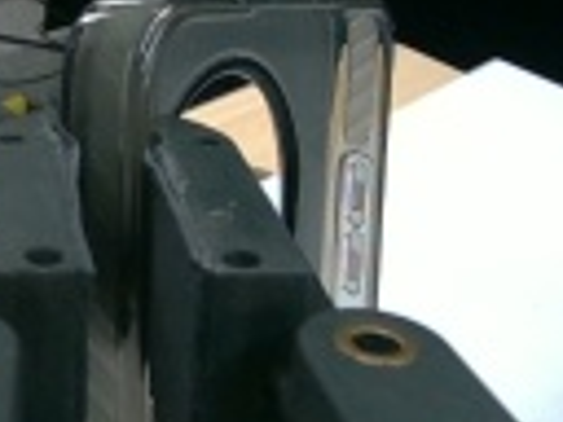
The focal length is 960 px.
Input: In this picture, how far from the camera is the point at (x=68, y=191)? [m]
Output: approximately 0.090m
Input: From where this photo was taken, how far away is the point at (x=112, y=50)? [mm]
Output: approximately 105mm
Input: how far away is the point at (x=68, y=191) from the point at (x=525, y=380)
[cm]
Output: approximately 41.5cm
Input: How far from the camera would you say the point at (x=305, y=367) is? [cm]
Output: approximately 7.5cm
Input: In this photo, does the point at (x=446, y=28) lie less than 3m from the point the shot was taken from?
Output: yes
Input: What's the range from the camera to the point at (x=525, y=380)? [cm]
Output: approximately 47.9cm
